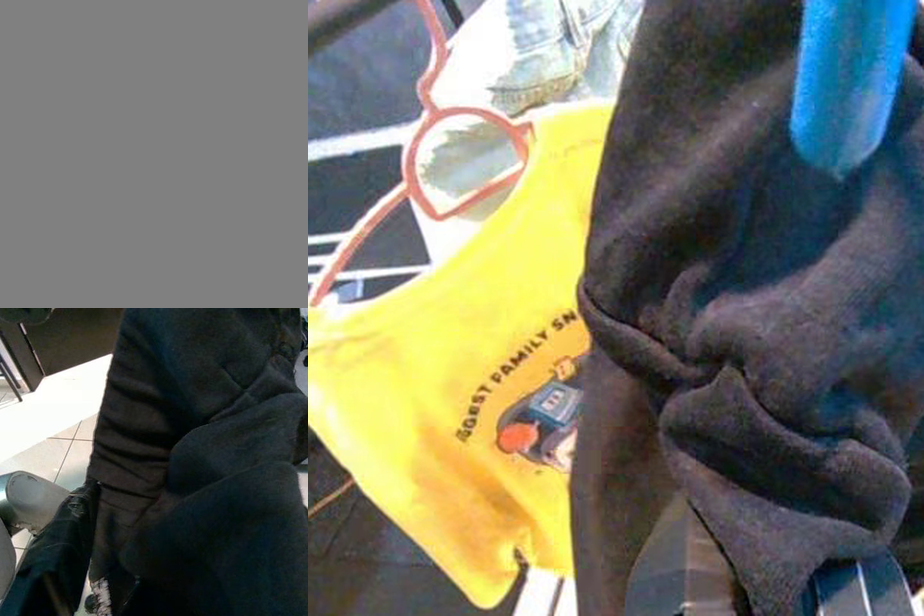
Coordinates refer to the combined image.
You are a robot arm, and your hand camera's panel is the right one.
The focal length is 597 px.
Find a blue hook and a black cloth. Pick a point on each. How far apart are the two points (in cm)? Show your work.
Blue hook: at (853, 73), depth ≈ 6.4 cm
Black cloth: at (816, 371), depth ≈ 7.1 cm
Gap across the image ≈ 3.3 cm
Depth gap = 7.1 − 6.4 = 0.7 cm
Total distance = √(gap across the image² + depth gap²) = √(3.3² + 0.7²) = 3.4 cm
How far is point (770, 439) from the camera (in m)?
0.072
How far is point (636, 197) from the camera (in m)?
0.091
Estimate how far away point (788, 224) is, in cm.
8.0
